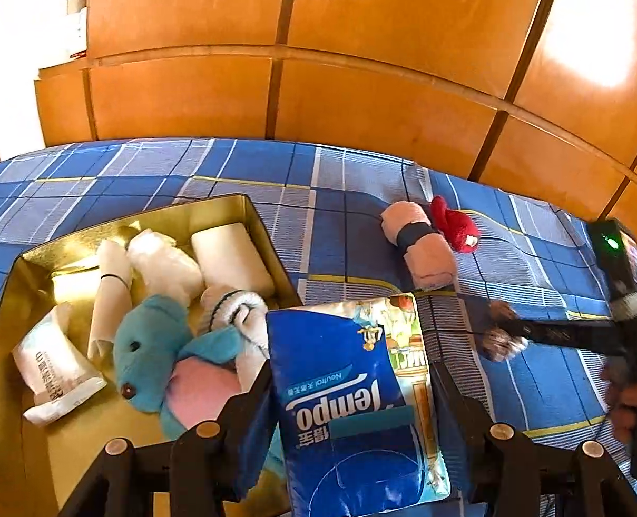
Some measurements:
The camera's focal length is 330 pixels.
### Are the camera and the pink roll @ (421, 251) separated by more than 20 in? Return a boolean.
false

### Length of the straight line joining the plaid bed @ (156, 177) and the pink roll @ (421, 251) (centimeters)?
37 cm

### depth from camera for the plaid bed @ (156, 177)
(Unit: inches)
16 in

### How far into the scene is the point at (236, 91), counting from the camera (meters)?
0.48 m

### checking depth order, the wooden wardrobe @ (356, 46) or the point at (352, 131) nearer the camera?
the wooden wardrobe @ (356, 46)

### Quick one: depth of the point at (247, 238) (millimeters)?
316 mm

